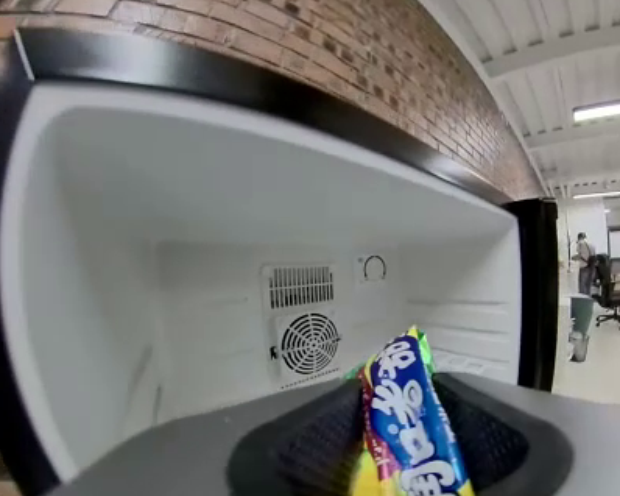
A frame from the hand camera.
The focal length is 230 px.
Quick check: how far is the round fan vent @ (309, 342) from the spot at pixel (231, 295)? Roughly is fine. Close to 0.11 meters.
If you measured from the camera, would the round fan vent @ (309, 342) or the spot at pixel (276, 152) be closer? Looks like the spot at pixel (276, 152).
How far from the camera would you say the spot at pixel (284, 216) is? Roughly is fine. Its depth is about 0.17 meters.
Would you say the spot at pixel (254, 298) or the spot at pixel (449, 166) is farther from the camera? Probably the spot at pixel (254, 298).
Is the spot at pixel (301, 412) further away from the camera than the spot at pixel (231, 295)? No
